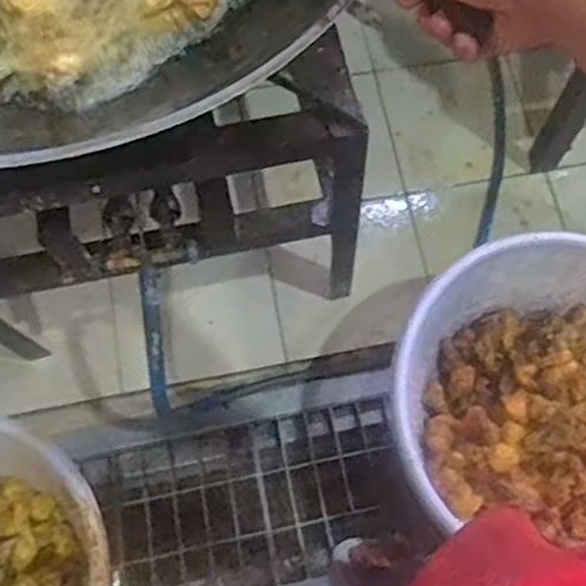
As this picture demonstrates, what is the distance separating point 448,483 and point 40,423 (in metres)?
0.752

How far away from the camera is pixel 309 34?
64.7 cm

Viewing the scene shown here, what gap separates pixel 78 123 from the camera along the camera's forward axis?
2.936ft

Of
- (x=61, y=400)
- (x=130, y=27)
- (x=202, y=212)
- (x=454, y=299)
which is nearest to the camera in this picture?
(x=130, y=27)

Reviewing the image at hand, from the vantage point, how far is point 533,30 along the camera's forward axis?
0.443 m

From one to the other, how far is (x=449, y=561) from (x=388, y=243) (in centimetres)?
99.0

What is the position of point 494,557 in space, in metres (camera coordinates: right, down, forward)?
(0.143, 0.186, 0.517)

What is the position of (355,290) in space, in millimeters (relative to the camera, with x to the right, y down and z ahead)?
(126, -7, 1456)

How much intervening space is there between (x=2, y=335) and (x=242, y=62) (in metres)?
0.653

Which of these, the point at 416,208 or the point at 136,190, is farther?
the point at 416,208

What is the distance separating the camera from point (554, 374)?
1.121 m

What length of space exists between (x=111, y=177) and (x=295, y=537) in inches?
29.05

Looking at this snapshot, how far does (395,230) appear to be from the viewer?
1.490 m

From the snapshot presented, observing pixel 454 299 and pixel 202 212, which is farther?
pixel 454 299

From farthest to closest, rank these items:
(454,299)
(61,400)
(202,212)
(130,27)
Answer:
1. (61,400)
2. (454,299)
3. (202,212)
4. (130,27)

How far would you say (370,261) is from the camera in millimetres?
1465

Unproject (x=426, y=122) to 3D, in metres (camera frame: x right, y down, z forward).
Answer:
(0.289, -0.366, 1.566)

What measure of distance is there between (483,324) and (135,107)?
66.1 centimetres

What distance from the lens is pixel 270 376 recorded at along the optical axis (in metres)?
1.442

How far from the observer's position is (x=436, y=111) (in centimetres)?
157.9

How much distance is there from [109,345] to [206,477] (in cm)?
30.2

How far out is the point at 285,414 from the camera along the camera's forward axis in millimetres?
1432
